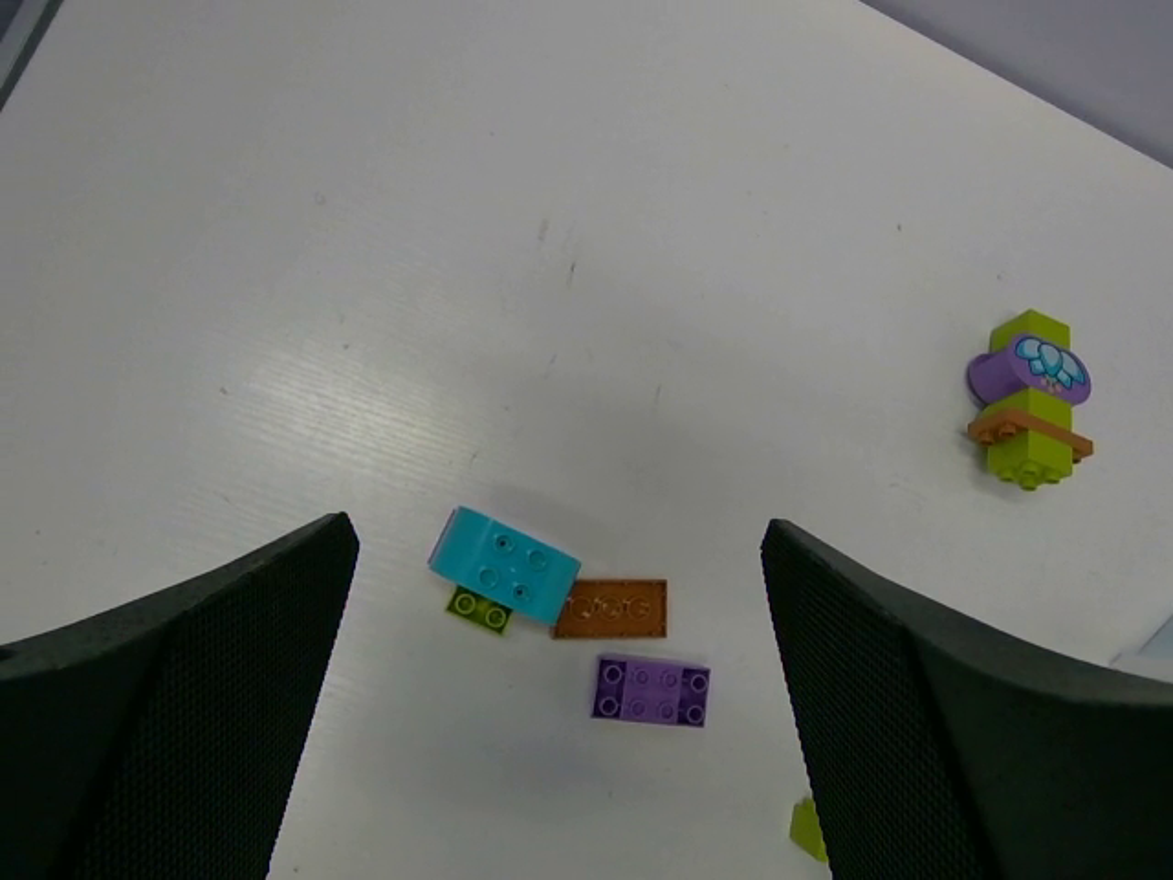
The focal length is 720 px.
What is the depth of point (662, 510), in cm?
40.8
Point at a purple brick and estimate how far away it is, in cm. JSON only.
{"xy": [653, 692], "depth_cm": 37.7}
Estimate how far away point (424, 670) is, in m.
0.370
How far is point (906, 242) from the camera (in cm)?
46.5
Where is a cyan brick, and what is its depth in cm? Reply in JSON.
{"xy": [504, 556], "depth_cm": 31.2}
